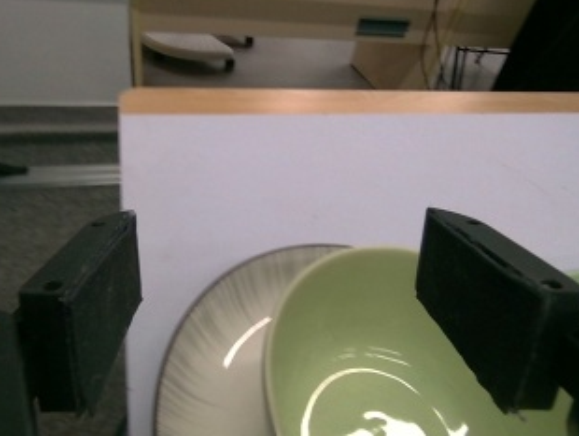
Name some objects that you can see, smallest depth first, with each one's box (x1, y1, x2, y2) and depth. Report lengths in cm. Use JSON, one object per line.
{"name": "green bowl", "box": [263, 249, 570, 436], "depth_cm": 20.3}
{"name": "white chair base", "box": [142, 32, 235, 71], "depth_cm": 169.7}

